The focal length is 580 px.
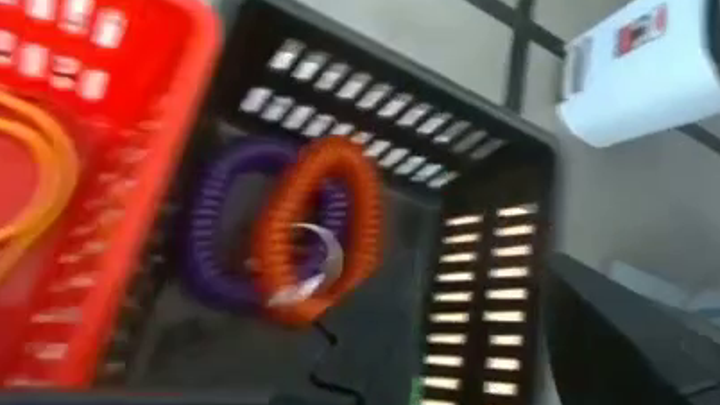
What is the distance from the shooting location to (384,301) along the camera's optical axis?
0.081 metres

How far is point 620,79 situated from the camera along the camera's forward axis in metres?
1.435

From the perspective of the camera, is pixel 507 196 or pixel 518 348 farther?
pixel 507 196

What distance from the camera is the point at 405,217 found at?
0.207m

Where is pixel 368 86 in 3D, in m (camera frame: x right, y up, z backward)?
(0.003, 0.033, -0.163)

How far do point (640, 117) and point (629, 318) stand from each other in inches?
60.59

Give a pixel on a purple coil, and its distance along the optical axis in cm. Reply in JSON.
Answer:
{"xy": [226, 228], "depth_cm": 18.8}

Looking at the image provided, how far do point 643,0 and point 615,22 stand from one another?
0.102 m

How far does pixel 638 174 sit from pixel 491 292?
5.580ft

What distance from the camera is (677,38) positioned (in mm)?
1276

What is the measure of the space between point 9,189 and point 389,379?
126mm

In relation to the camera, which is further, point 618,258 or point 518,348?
point 618,258

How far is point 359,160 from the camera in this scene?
18.8cm

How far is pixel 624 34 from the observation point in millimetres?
1471

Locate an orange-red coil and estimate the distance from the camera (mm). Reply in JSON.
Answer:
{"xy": [321, 223], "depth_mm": 193}

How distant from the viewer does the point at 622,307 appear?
0.077 metres

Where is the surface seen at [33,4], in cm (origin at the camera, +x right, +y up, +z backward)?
(-7.2, 4.4, -13.6)

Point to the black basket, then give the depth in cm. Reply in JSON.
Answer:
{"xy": [477, 278], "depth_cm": 18.6}

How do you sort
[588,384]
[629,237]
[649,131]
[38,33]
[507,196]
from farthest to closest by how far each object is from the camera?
[629,237], [649,131], [507,196], [38,33], [588,384]

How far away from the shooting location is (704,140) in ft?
6.163
